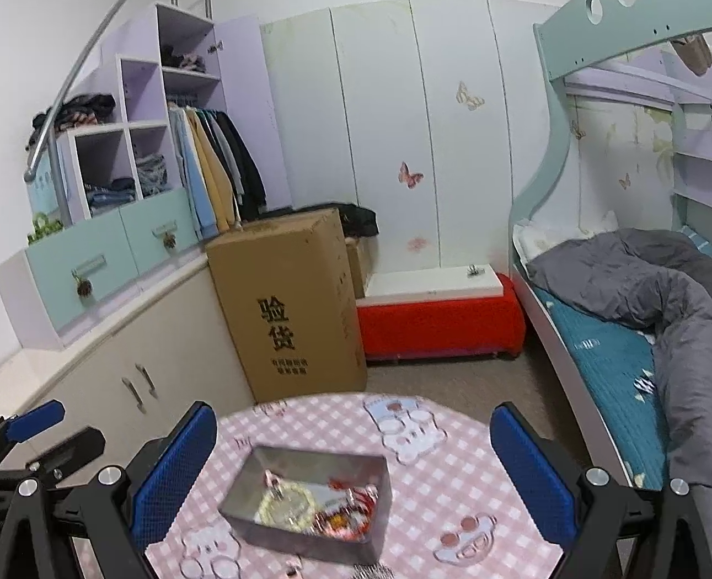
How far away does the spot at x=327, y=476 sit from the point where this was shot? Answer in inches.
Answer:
Around 12.6in.
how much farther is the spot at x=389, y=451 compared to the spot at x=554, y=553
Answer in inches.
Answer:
Around 6.6in.
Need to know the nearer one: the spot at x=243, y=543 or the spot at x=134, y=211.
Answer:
The spot at x=243, y=543.
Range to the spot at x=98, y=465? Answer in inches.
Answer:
Around 23.1in.
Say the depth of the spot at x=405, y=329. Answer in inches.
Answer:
Around 60.1in.
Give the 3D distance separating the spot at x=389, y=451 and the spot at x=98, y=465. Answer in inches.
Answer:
Around 30.0in.
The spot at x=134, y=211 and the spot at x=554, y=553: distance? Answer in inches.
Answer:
Around 50.1in.
